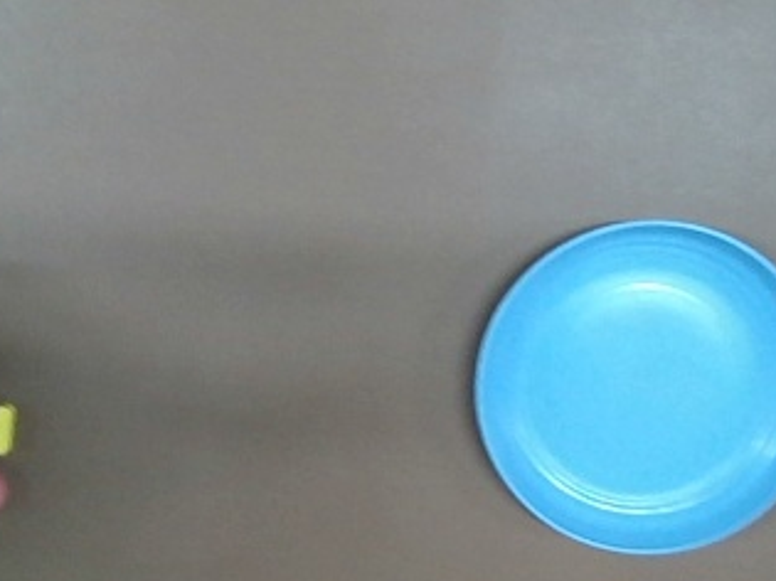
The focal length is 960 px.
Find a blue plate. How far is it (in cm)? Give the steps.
Location: (651, 360)
Edges: (651, 222), (651, 552)
Size in the image = 552 − 222 = 330 px
True size ≈ 19.5 cm
Distance = focal length × true size ÷ size in the image = 960 × 19.5 ÷ 330 = 56.7 cm
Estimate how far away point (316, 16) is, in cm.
54.6
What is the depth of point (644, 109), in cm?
54.4
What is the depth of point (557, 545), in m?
0.59
